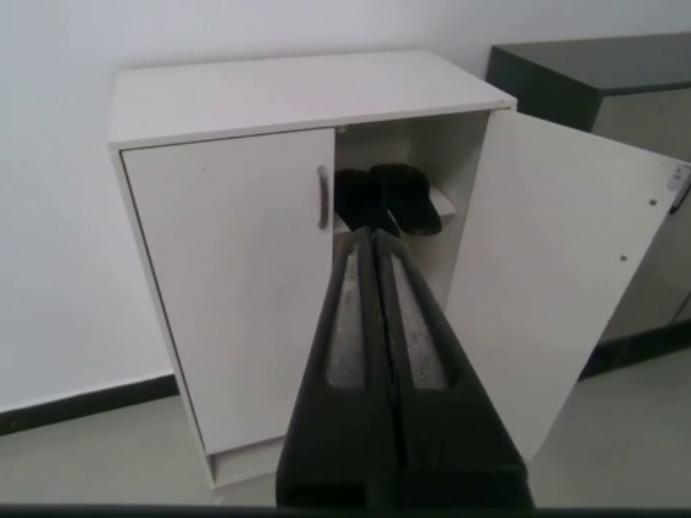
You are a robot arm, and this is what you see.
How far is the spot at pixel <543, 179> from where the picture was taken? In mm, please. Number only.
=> 612
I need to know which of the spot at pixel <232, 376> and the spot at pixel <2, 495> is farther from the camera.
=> spot at pixel <2, 495>
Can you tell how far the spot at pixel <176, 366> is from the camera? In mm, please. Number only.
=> 658
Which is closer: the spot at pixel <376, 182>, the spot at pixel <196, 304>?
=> spot at pixel <196, 304>
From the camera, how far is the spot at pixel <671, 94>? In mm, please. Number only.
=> 701
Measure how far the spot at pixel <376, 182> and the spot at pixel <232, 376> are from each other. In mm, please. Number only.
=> 389
